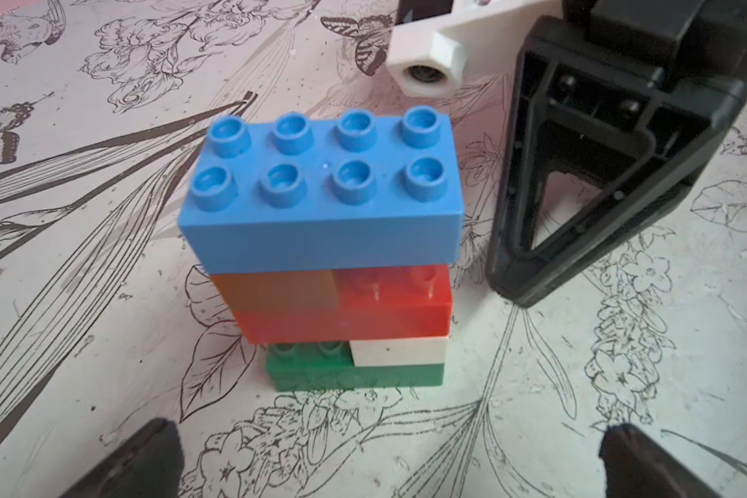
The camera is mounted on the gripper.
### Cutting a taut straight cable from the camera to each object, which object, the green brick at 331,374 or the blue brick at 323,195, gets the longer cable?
the green brick

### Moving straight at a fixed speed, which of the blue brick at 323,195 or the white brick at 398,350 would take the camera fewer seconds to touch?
the blue brick

